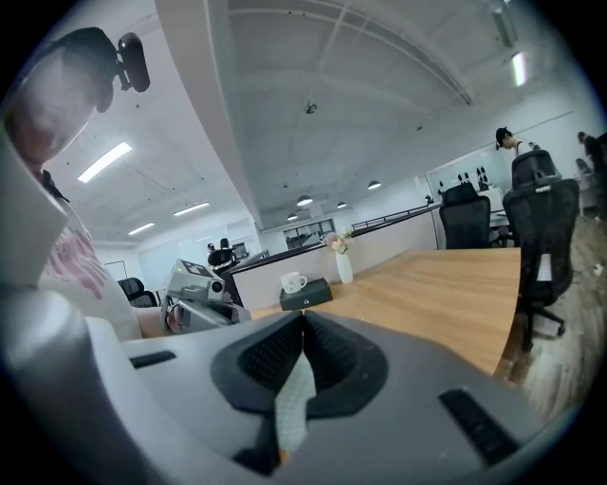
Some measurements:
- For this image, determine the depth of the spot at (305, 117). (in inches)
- about 102.8in
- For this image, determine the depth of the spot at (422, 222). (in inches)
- about 42.8in
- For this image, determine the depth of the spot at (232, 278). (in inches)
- about 28.3in
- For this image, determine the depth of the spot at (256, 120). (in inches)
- about 92.8in
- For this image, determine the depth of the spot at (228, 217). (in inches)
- about 192.1in
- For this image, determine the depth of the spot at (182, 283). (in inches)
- about 6.6in
